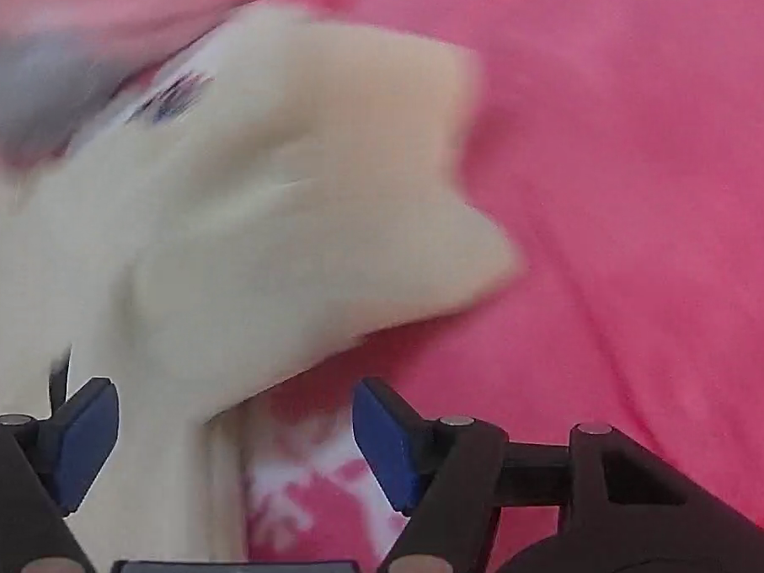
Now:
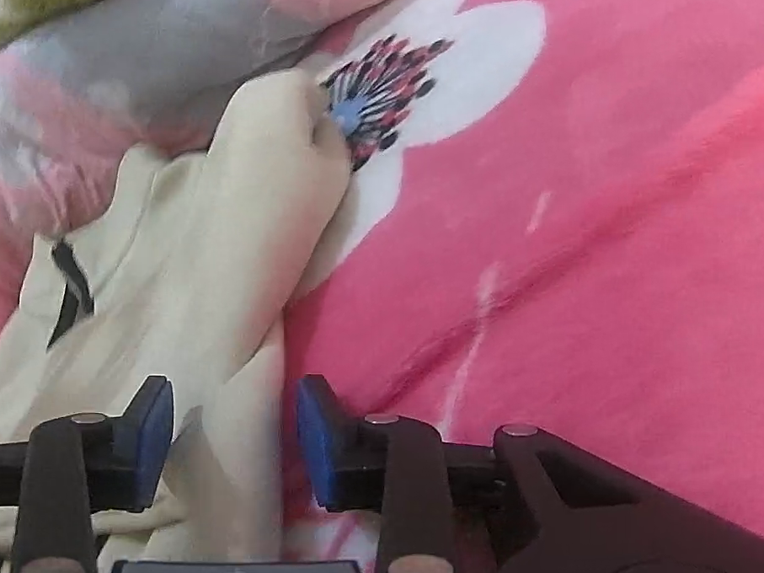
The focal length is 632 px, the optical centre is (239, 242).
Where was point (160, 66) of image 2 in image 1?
[15, 107]
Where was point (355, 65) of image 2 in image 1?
[162, 98]
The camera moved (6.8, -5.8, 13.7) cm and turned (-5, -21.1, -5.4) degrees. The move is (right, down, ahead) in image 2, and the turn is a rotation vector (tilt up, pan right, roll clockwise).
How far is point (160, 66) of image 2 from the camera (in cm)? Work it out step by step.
Same point in image 1: (15, 107)
Lens distortion: too large to triangulate
Estimated depth ~ 40.2 cm
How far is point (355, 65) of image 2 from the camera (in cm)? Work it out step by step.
Same point in image 1: (162, 98)
Lens distortion: too large to triangulate
Estimated depth ~ 33.8 cm
